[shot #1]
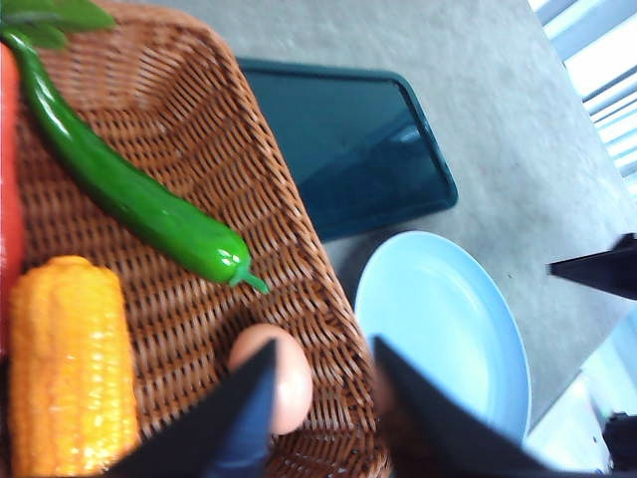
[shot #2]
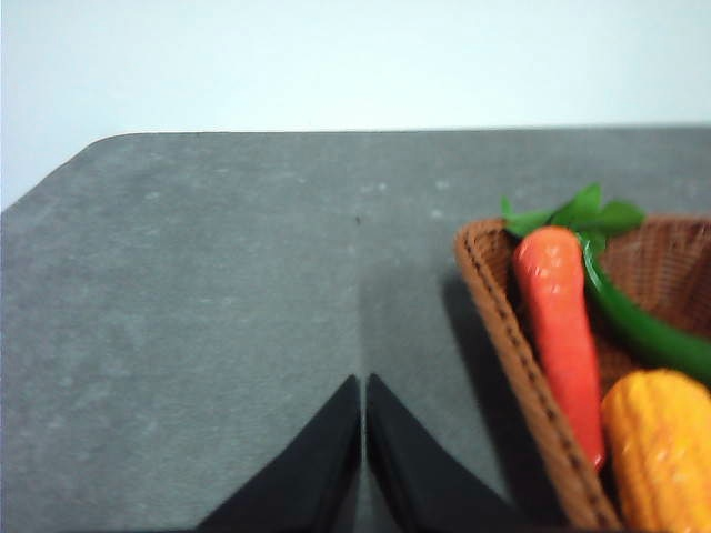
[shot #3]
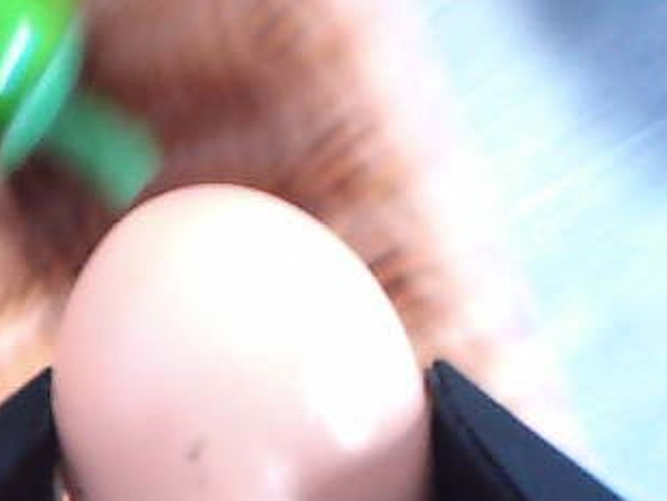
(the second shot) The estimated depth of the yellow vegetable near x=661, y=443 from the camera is 0.201 m.
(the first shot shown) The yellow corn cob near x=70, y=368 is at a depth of 0.180 m.
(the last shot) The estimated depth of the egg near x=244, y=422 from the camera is 0.104 m.
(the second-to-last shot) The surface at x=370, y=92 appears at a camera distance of 0.713 m.
